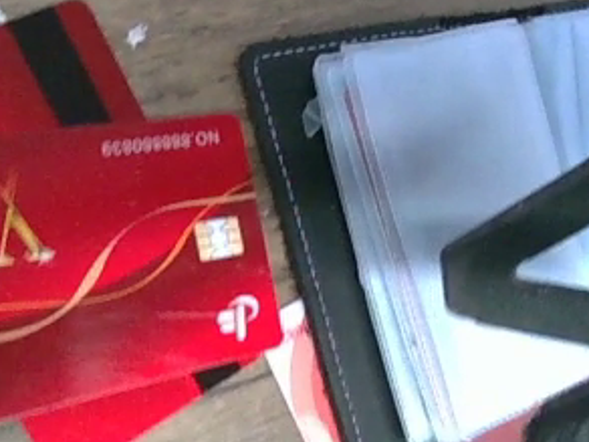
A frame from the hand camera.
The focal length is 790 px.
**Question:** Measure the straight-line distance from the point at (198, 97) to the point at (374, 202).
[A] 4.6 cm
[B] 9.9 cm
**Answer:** [A] 4.6 cm

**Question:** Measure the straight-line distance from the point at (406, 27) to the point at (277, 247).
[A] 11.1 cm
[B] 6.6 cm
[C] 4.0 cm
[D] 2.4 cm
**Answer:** [B] 6.6 cm

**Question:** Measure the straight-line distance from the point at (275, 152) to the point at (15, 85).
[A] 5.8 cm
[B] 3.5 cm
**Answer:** [A] 5.8 cm

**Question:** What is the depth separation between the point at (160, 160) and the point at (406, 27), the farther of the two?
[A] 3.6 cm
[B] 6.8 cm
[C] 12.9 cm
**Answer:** [A] 3.6 cm

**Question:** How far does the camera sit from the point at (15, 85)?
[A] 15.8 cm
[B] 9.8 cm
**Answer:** [A] 15.8 cm

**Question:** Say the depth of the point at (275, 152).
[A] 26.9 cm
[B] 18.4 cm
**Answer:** [B] 18.4 cm

